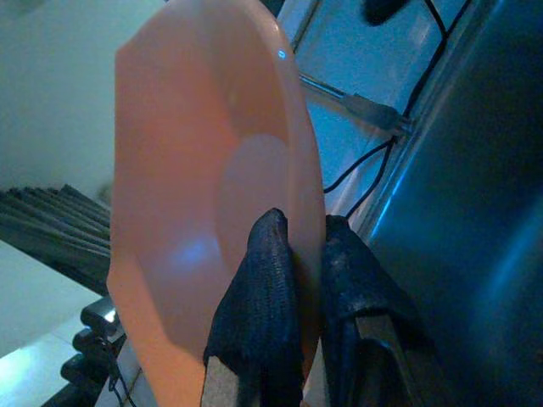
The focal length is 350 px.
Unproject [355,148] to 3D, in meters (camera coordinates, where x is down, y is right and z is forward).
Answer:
(-0.080, 0.112, 0.470)

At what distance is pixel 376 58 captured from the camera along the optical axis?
0.459m

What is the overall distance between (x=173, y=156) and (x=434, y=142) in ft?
1.068

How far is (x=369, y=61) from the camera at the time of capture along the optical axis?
0.461 meters

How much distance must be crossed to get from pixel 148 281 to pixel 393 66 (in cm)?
41.1

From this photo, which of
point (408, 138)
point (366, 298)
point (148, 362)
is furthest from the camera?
point (408, 138)

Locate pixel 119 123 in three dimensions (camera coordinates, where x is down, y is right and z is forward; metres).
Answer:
(-0.052, -0.096, 0.210)

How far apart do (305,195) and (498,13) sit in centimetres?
43.2

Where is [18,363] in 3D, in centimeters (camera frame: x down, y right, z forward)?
(39.3, -64.5, 85.6)

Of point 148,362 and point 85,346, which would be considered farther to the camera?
point 85,346

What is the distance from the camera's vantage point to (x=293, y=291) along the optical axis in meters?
0.065

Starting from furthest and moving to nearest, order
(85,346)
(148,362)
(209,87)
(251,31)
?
(85,346) → (148,362) → (209,87) → (251,31)

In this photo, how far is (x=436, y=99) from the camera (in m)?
0.404

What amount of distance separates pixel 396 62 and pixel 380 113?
11.4cm

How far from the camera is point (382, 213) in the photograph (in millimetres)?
420

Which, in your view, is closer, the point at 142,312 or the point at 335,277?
the point at 335,277

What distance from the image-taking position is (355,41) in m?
0.461

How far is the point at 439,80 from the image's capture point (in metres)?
0.409

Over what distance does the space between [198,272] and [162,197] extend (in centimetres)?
5.4

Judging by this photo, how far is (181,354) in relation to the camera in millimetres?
197

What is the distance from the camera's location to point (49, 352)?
0.918 meters

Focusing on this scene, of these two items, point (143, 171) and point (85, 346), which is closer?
point (143, 171)

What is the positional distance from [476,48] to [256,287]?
0.442 meters
